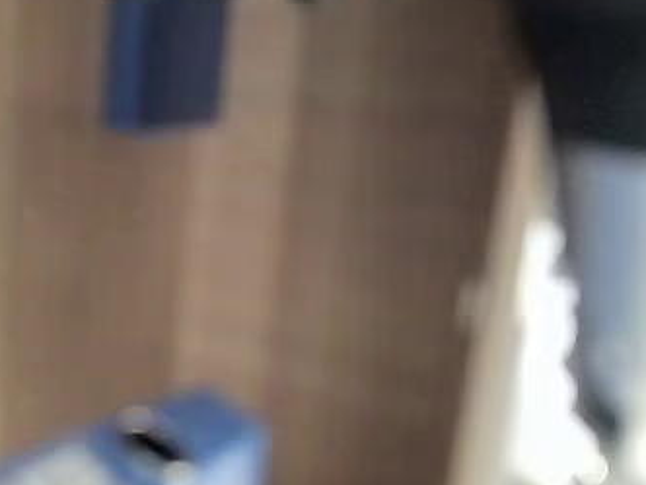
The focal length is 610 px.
The point at column 645, row 273 is at a depth of 7.2 cm.
Between the point at column 586, row 149 and the point at column 645, row 273, the distance is 1.6 cm.
Out of the point at column 586, row 149 and the point at column 355, row 147, the one further from the camera is the point at column 355, row 147.
Comparing how far the point at column 143, row 113 and the point at column 388, row 178 are from the camera, the nearer is the point at column 143, row 113.
The camera sees the point at column 448, row 334 at a depth of 60.2 cm.
